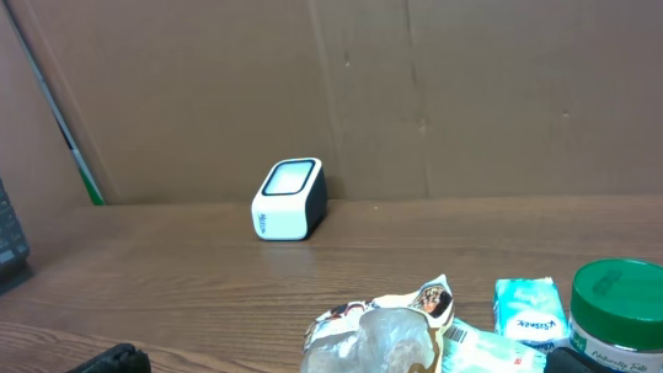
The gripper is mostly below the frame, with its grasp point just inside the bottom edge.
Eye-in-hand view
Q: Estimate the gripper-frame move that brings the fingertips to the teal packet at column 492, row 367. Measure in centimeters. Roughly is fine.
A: 10 right, 15 down and 15 forward
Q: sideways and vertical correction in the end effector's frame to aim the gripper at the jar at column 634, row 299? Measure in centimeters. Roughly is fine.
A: 17 right and 7 down
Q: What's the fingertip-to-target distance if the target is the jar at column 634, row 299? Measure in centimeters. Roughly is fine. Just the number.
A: 23
